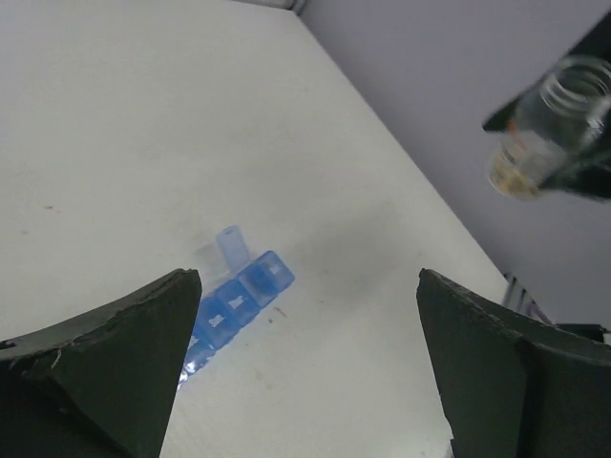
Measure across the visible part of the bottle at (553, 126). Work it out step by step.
Physical size ~ 5.0 cm
Opposite edges: (524, 94), (580, 156)
Size in pixels = sqrt((580 - 524)**2 + (156 - 94)**2) = 84 px
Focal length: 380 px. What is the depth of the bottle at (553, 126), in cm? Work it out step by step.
Distance = focal length * physical size / size in pixels = 380 * 5.0 / 84 = 22.6 cm
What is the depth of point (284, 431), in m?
0.311
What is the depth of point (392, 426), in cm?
37.9
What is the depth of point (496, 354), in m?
0.084
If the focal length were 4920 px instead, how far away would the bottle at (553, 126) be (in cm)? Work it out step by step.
Distance = focal length * physical size / size in pixels = 4920 * 5.0 / 84 = 292.9 cm
